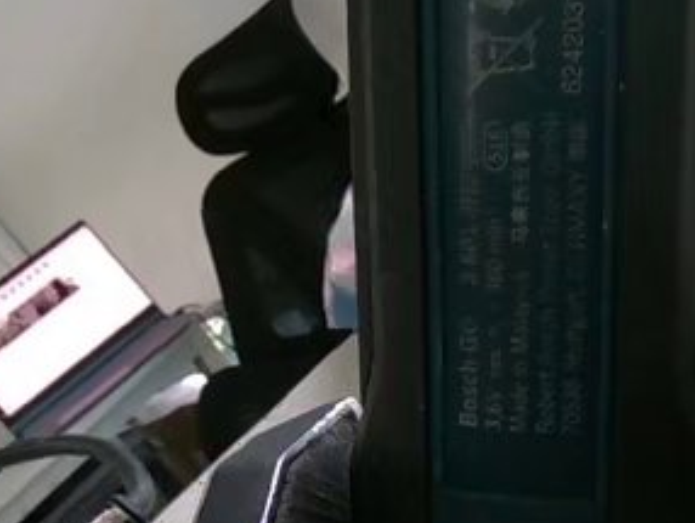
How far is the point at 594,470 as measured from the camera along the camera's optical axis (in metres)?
0.07

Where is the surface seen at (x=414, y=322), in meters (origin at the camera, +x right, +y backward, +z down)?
(0.005, -0.074, 0.005)

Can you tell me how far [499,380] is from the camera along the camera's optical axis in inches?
2.80

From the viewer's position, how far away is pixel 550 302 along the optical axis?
2.73 inches

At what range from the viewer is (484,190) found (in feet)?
0.23

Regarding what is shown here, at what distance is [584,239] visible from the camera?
0.224ft

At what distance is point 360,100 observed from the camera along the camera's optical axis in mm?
75

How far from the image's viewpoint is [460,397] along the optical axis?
0.07 metres

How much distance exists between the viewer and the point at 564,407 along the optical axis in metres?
0.07

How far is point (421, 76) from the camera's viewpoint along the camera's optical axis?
2.83 inches
